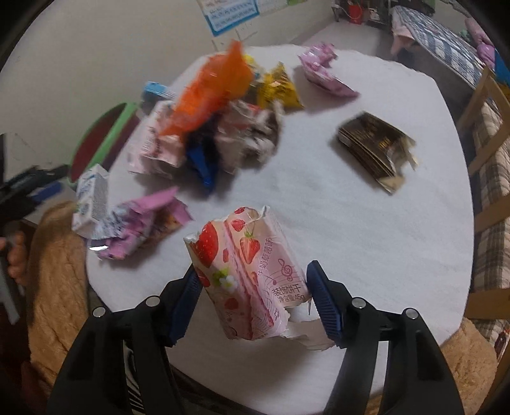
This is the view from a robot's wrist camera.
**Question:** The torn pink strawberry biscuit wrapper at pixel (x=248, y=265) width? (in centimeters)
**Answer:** About 5.0 centimeters across.

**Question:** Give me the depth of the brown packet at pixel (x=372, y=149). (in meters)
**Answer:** I'd estimate 0.150 meters.

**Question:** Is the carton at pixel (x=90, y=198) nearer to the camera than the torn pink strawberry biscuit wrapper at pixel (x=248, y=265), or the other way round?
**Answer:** That would be the torn pink strawberry biscuit wrapper.

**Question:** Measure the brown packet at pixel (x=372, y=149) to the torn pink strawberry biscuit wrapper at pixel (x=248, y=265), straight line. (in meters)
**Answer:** 0.150 meters or so.

